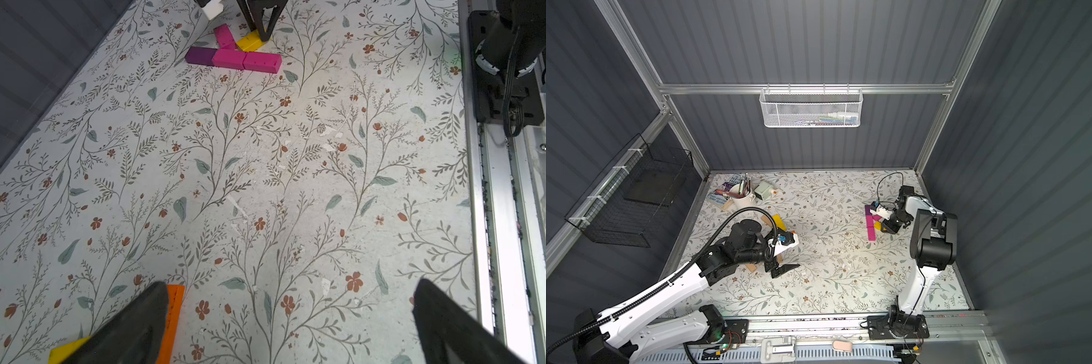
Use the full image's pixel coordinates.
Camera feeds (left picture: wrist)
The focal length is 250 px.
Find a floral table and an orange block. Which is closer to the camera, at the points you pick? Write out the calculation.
Floral table: at (280, 179), depth ~ 32.9 cm
Orange block: at (173, 322), depth ~ 26.7 cm
Depths: 26.7 < 32.9
Answer: orange block
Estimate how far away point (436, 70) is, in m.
0.37
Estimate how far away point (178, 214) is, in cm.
33.0
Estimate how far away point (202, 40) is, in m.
0.49
